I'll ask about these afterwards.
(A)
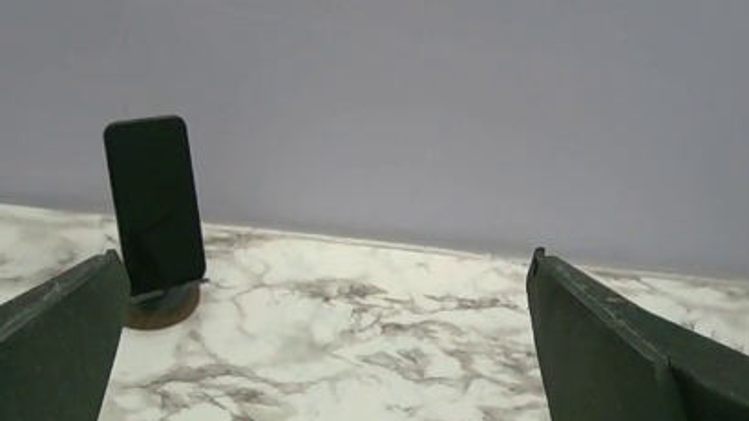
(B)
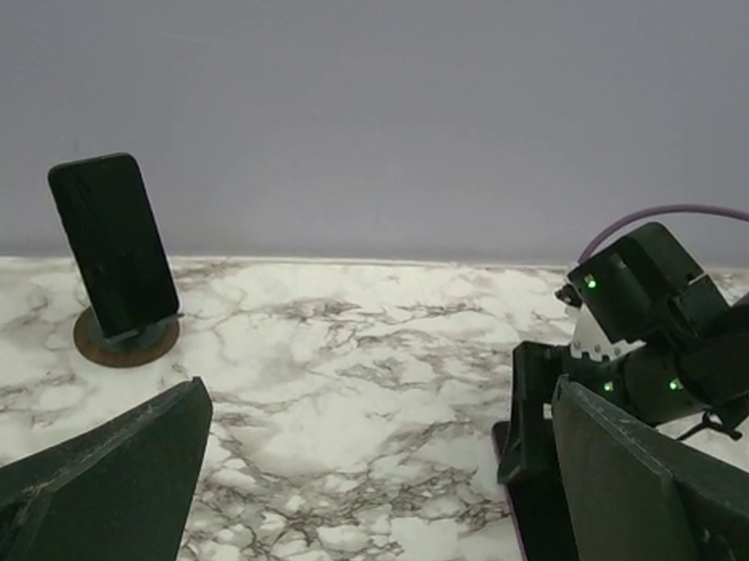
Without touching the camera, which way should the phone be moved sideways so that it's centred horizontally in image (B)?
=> right
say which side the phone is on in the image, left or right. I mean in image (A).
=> left
